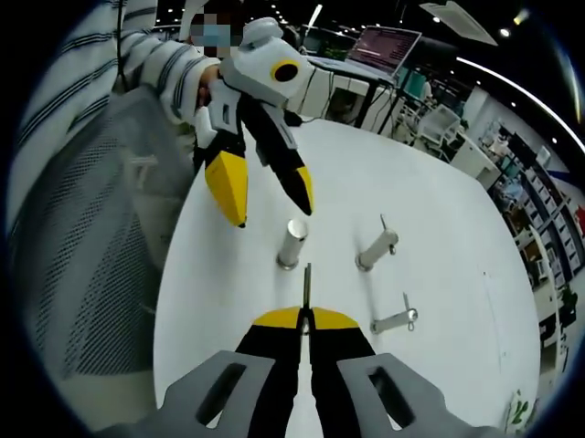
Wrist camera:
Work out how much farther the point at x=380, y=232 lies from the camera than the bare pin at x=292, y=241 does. 4.4 inches
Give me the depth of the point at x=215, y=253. 7.9 inches
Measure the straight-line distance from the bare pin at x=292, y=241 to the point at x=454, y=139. 147.8 inches
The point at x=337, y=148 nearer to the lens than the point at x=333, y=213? No
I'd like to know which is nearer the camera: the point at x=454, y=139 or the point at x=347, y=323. The point at x=347, y=323
